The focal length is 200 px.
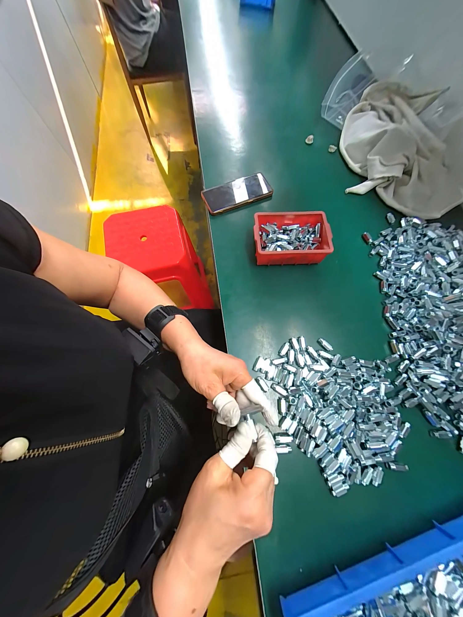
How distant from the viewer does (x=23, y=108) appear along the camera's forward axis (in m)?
1.090

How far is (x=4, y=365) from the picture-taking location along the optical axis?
124 mm

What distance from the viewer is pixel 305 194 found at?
1.750 feet

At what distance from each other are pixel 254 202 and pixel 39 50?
1934 mm

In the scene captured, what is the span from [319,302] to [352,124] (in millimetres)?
529

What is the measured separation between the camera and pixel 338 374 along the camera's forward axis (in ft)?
1.119

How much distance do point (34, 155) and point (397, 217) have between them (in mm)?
1981

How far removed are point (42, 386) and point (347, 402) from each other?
1.272 ft

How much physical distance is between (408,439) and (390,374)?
100 millimetres

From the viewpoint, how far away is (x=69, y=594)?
0.190 meters

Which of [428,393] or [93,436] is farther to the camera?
[428,393]

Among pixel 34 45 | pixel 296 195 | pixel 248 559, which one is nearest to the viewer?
pixel 296 195

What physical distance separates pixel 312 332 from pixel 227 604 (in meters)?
1.294

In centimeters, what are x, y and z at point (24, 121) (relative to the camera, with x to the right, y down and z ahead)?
(-120.0, -108.6, 113.3)

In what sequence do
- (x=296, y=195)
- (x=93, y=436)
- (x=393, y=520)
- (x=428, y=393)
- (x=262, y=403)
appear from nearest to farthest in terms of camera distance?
(x=93, y=436) → (x=262, y=403) → (x=393, y=520) → (x=428, y=393) → (x=296, y=195)

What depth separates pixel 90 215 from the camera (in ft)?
4.822

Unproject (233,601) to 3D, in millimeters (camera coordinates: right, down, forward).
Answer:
(10, 1237, 823)

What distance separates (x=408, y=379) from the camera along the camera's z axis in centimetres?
34.9

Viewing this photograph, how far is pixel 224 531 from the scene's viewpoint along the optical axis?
0.529 ft

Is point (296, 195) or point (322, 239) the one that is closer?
point (322, 239)

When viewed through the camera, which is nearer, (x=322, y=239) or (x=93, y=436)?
(x=93, y=436)

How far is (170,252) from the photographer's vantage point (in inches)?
28.66

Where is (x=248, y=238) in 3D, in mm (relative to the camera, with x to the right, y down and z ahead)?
(38, -156, 433)
